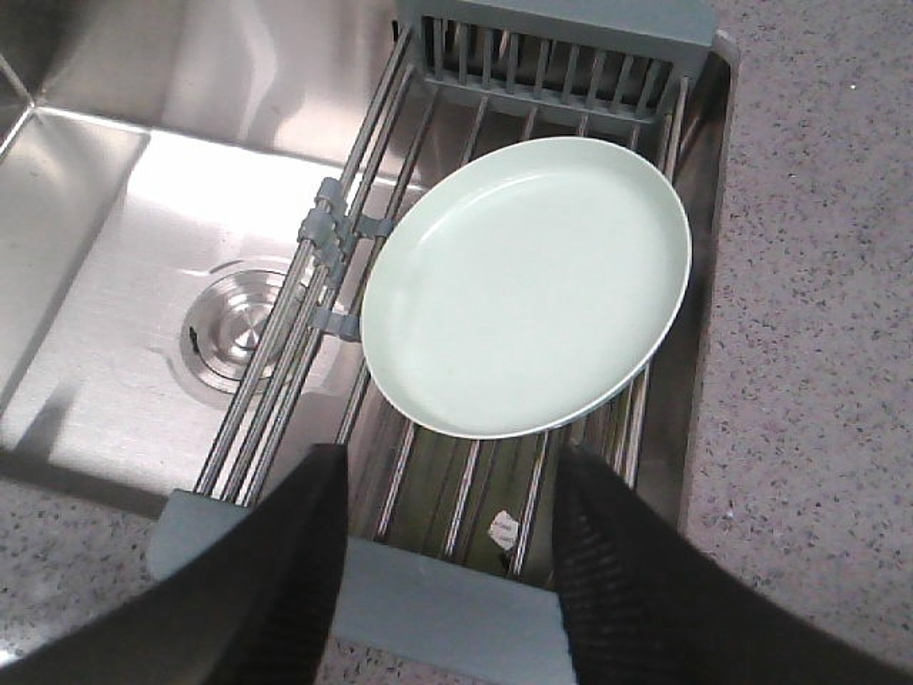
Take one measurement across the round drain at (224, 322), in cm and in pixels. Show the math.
Physical size ~ 9.5 cm
Edge pixels: (198, 376), (251, 270)
Size in pixels = sqrt((251 - 198)**2 + (376 - 270)**2) = 119 px
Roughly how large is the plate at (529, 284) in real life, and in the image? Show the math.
Physical size ~ 17.8 cm
Edge pixels: (402, 412), (651, 164)
Size in pixels = sqrt((651 - 402)**2 + (412 - 164)**2) = 351 px
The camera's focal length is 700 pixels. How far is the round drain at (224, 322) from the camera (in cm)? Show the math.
Depth = focal length * physical size / size in pixels = 700 * 9.5 / 119 = 55.9 cm
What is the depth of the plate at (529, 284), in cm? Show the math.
Depth = focal length * physical size / size in pixels = 700 * 17.8 / 351 = 35.5 cm
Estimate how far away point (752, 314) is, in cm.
33.3
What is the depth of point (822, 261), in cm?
34.5
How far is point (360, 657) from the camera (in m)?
0.281
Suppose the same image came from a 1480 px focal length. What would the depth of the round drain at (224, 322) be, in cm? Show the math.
Depth = focal length * physical size / size in pixels = 1480 * 9.5 / 119 = 118.2 cm
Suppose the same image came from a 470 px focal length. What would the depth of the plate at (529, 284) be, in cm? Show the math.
Depth = focal length * physical size / size in pixels = 470 * 17.8 / 351 = 23.8 cm
